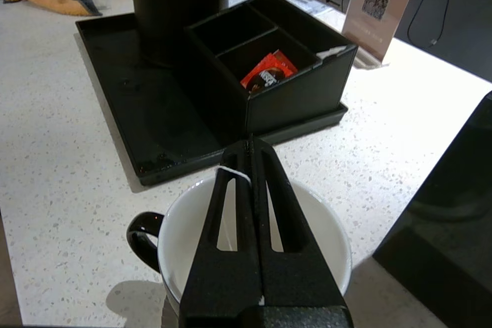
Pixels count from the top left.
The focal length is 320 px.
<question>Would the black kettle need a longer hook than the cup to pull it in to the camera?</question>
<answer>Yes</answer>
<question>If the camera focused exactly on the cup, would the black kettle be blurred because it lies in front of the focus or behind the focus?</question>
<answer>Behind the focus</answer>
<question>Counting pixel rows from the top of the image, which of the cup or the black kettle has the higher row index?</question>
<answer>The cup</answer>
